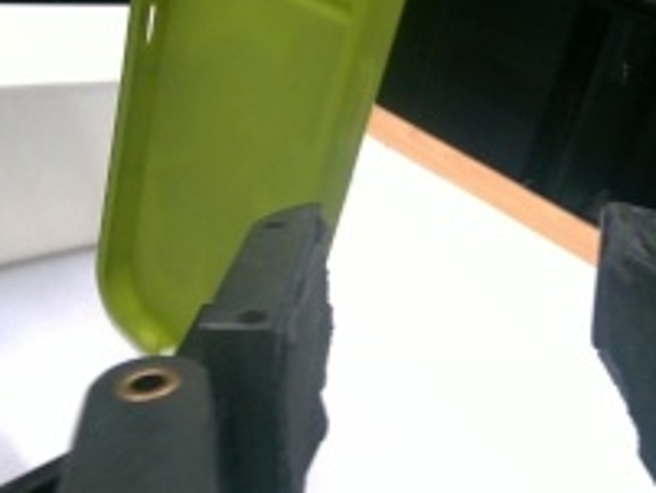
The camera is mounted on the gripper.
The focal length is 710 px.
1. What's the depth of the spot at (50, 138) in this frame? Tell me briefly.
The spot at (50, 138) is at a depth of 12.6 in.
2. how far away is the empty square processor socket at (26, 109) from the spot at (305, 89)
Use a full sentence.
I'd need a view that shows the empty square processor socket, and this one doesn't.
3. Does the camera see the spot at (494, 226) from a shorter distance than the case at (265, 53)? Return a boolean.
false
